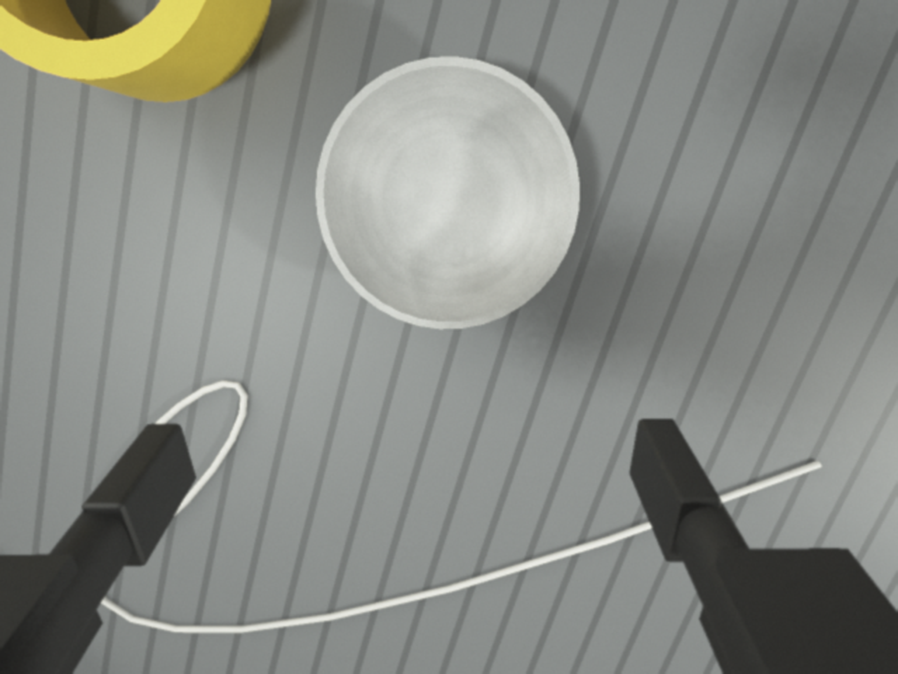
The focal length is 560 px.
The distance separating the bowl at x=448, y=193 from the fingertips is 15cm.
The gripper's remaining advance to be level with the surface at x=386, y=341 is 14cm.
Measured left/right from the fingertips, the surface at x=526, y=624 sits 5cm right.
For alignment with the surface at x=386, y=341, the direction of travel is left.
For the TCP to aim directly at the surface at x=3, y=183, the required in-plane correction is 19cm left and 2cm up.
